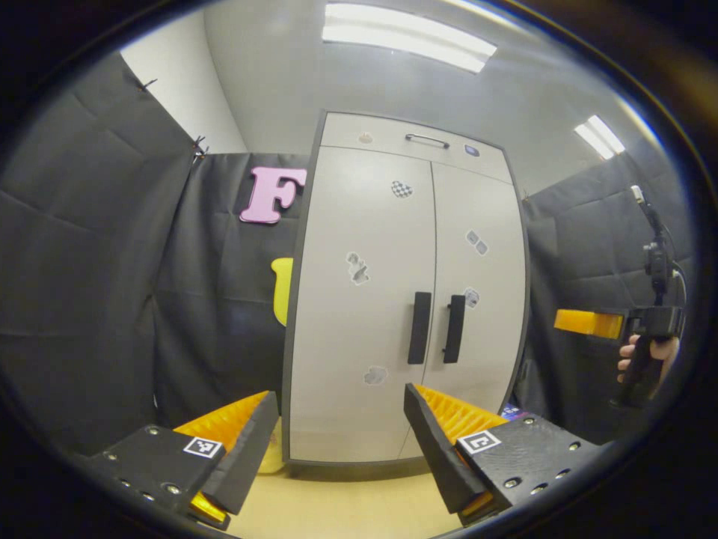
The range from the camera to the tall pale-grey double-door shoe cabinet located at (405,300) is 45 centimetres.
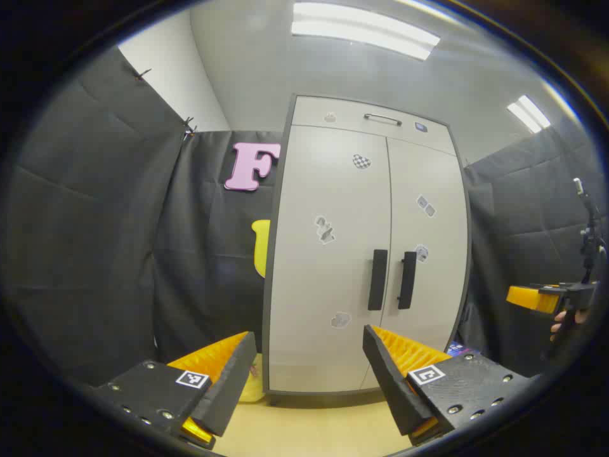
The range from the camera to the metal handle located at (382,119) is 50 centimetres.
